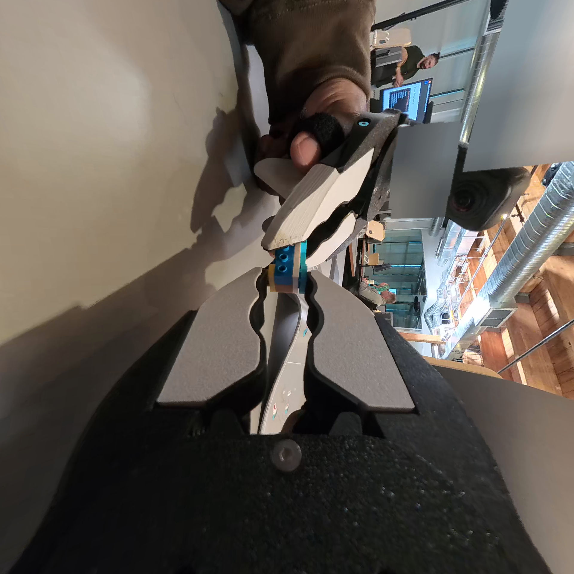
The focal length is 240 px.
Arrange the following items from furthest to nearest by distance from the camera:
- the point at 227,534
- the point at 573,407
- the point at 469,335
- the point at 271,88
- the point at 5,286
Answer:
the point at 469,335
the point at 573,407
the point at 271,88
the point at 5,286
the point at 227,534

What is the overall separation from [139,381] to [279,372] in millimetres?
196

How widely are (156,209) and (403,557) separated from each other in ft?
0.48

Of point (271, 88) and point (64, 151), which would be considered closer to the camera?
point (64, 151)

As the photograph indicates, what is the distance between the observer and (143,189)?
4.61 inches

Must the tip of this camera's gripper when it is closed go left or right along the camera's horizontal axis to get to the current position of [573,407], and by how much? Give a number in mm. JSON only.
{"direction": "right", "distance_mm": 600}

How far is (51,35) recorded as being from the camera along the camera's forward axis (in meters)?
0.08

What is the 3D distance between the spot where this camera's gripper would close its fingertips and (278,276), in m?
0.02

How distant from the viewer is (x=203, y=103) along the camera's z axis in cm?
15.6

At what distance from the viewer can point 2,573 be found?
0.07 meters

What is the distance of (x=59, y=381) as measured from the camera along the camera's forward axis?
0.288ft

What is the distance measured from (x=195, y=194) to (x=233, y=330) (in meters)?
0.11

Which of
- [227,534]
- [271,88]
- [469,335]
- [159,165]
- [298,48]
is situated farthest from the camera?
[469,335]

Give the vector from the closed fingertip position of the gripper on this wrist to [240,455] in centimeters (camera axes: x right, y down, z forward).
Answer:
(-0.9, 4.3, -9.5)

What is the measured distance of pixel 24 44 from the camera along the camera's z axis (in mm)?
77

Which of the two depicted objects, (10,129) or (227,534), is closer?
(227,534)

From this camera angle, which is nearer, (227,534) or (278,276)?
(227,534)

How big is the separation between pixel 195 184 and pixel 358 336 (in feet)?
0.44

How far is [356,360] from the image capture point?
0.08m

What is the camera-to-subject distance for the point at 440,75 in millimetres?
4899

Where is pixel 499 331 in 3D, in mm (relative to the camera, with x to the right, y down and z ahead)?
(4011, 844, 4548)

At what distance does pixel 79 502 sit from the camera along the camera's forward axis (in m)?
0.05

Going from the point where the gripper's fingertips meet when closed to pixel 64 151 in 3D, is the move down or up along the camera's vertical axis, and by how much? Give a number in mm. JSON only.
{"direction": "up", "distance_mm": 41}

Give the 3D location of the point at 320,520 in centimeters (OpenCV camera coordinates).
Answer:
(0.6, 4.0, 4.2)

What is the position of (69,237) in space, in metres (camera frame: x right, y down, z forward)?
(-0.081, -0.019, 0.090)

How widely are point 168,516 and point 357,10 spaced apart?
10.87 inches
